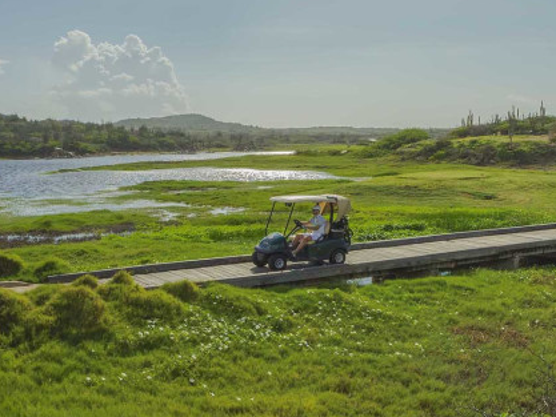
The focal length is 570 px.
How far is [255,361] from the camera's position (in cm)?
1206

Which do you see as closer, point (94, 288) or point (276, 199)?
point (94, 288)

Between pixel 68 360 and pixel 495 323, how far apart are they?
10.6 m

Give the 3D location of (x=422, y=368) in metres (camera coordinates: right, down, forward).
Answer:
(3.08, 3.41, 11.84)

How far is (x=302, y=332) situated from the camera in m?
13.8

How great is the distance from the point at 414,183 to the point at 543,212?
22007 mm

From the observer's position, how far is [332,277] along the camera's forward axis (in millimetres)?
19110

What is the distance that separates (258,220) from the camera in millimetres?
40917

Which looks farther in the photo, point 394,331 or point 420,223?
point 420,223

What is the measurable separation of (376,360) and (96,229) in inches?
1223

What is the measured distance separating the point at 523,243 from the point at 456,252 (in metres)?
3.52

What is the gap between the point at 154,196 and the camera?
208 feet

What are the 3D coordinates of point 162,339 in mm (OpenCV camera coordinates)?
(-2510, 2870, 12593)

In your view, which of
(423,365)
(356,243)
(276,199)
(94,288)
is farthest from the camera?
(356,243)

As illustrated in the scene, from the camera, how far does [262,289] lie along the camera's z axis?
678 inches

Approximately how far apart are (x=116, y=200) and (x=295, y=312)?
47.9 meters

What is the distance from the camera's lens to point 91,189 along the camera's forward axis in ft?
237

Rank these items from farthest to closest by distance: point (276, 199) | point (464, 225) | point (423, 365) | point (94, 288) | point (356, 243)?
point (464, 225) > point (356, 243) > point (276, 199) > point (94, 288) > point (423, 365)

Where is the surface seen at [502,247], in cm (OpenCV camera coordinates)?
(931, 162, 2297)

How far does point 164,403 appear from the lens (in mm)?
10039

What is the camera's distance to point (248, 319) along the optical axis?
1412 cm

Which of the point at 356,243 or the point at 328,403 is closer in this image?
the point at 328,403

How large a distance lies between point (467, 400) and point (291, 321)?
211 inches
